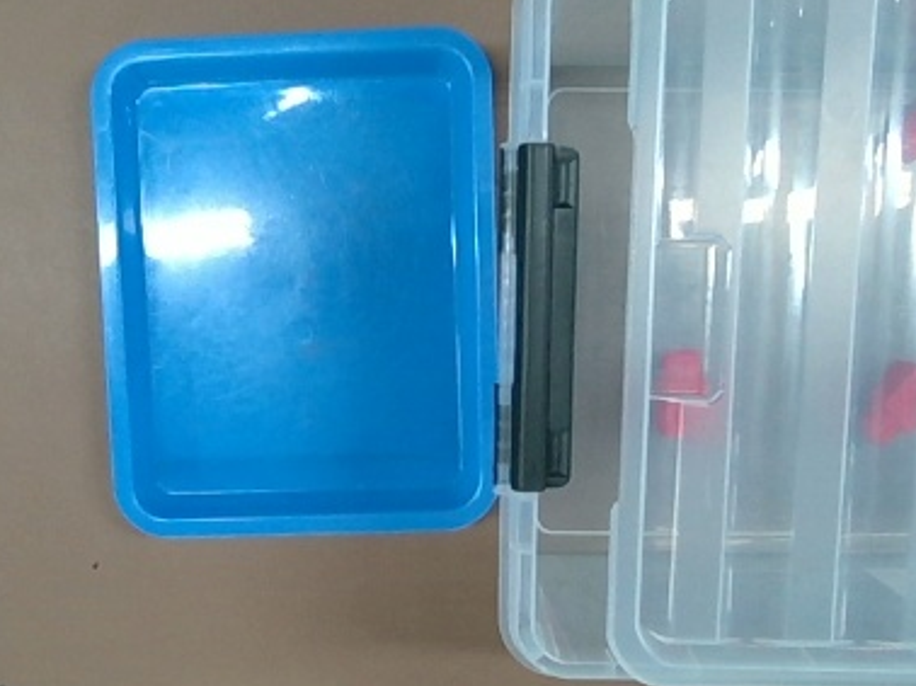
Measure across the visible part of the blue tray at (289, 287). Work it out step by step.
Actual span ≈ 33.1 cm
Edge pixels: (289, 33), (310, 532)
Span in pixels = √((310 − 289)² + (532 − 33)²) = 499 px
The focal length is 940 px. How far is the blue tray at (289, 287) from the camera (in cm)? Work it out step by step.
Distance from the camera = focal length × actual span / span in pixels = 940 × 33.1 / 499 = 62.4 cm
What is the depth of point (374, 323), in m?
0.653
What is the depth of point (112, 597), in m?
0.674
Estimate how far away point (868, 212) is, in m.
0.449
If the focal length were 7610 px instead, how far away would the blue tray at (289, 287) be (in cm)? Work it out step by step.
Distance from the camera = focal length × actual span / span in pixels = 7610 × 33.1 / 499 = 504.8 cm
